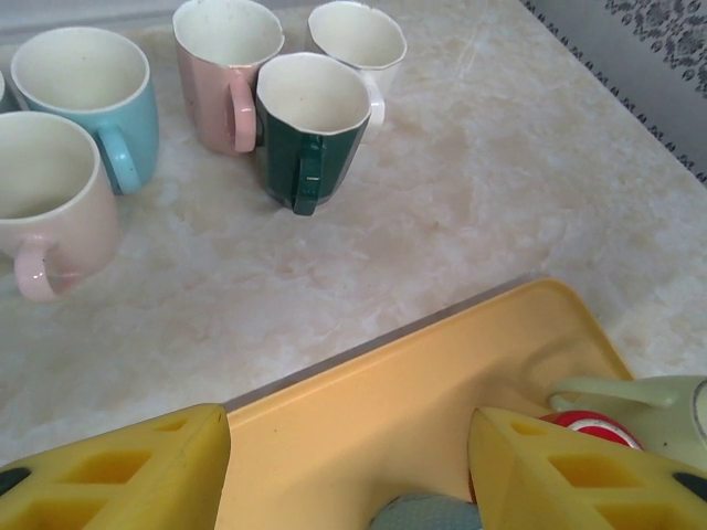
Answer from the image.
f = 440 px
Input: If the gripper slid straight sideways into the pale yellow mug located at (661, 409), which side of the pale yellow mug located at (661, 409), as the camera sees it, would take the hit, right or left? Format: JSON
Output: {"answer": "left"}
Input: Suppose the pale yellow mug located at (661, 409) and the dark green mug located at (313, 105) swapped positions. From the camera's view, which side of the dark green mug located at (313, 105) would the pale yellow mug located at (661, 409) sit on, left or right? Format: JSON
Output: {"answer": "left"}
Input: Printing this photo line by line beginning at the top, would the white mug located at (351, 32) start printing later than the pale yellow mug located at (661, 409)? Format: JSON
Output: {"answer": "no"}
